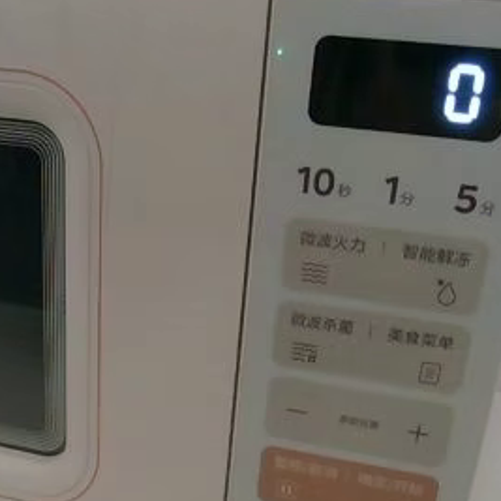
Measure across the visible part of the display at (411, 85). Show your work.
Actual size ≈ 2.3 cm
Edges: (407, 134), (416, 44)
Apparent size = √((416 - 407)² + (134 - 44)²) = 90 px
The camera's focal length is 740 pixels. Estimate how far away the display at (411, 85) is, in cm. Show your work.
Depth = focal length × actual size / apparent size = 740 × 2.3 / 90 = 18.9 cm
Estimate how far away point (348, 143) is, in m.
0.209
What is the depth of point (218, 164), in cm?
22.1
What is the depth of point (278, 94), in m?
0.209
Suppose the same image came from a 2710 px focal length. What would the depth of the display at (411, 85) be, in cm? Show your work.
Depth = focal length × actual size / apparent size = 2710 × 2.3 / 90 = 69.3 cm
